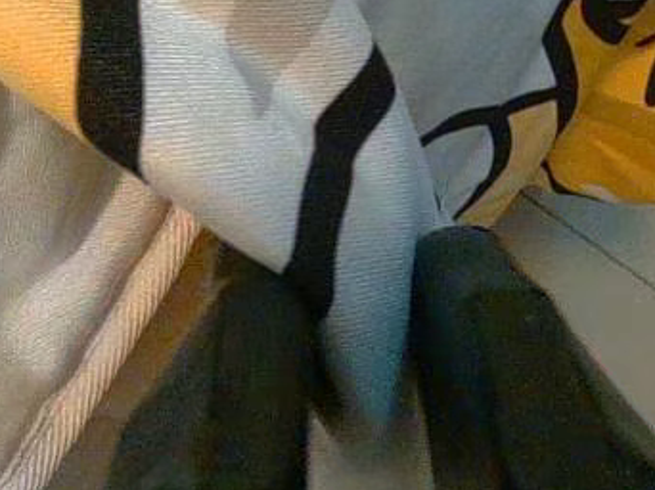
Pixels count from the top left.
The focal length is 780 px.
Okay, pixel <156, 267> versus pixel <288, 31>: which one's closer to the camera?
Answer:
Pixel <288, 31>.
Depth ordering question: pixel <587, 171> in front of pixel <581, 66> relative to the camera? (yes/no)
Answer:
No.
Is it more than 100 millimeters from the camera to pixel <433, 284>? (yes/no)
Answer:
No.
